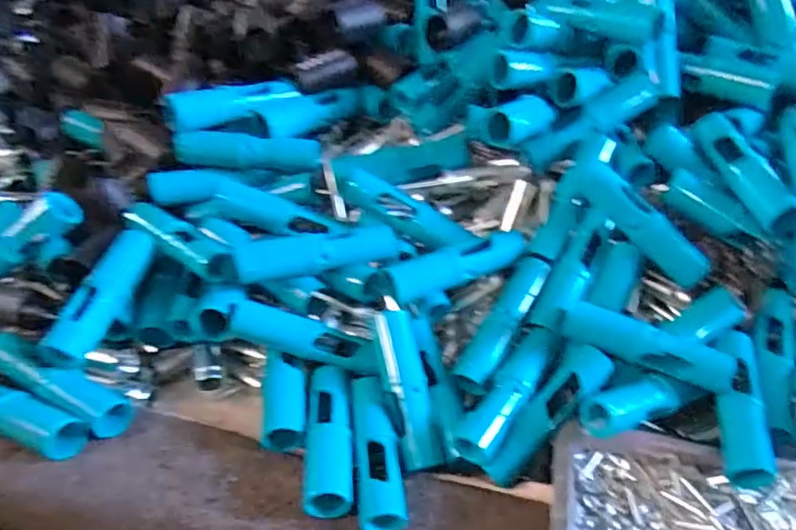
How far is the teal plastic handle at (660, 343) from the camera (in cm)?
44.1
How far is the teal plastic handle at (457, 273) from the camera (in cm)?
48.9
